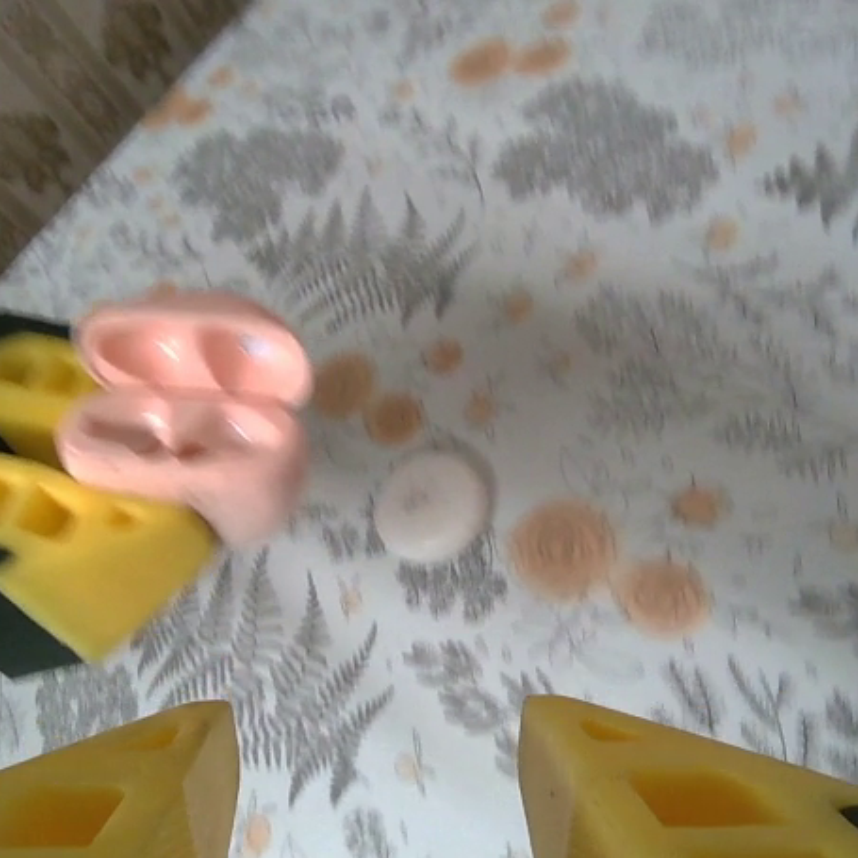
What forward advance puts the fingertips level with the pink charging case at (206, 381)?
approximately 7.2 centimeters
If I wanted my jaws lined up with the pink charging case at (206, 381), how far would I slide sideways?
3.4 centimeters left
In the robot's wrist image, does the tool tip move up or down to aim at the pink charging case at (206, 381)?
up
